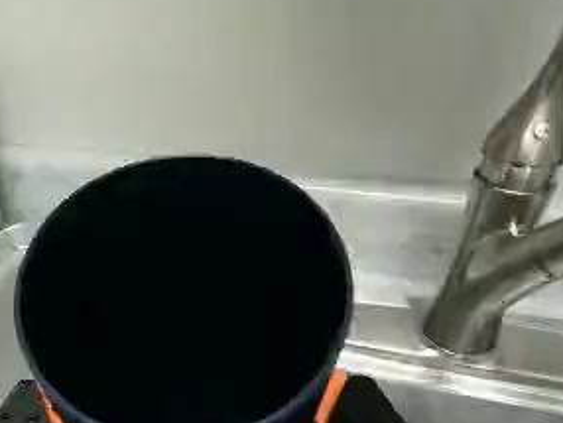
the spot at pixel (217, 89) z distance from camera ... 455mm
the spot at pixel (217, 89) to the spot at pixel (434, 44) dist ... 181mm
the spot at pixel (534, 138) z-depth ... 325mm
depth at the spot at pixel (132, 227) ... 135mm
